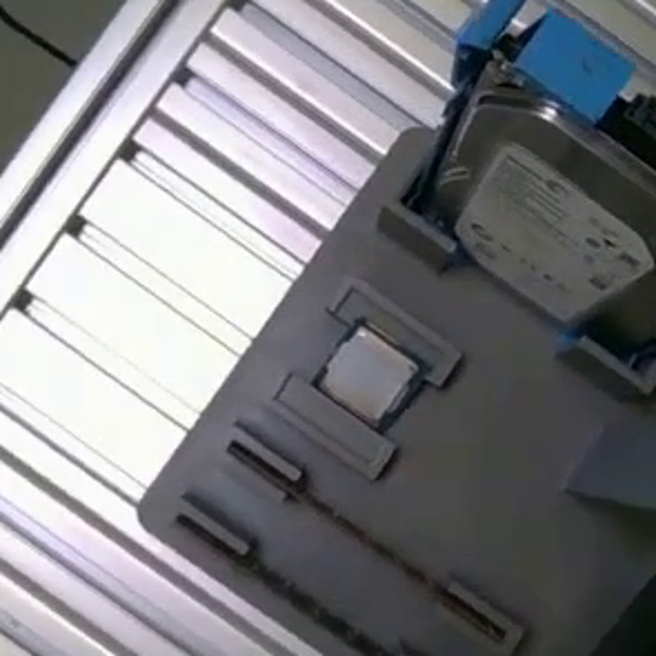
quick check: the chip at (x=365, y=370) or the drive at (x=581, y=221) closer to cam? The drive.
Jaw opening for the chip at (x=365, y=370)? About 3.6 cm.
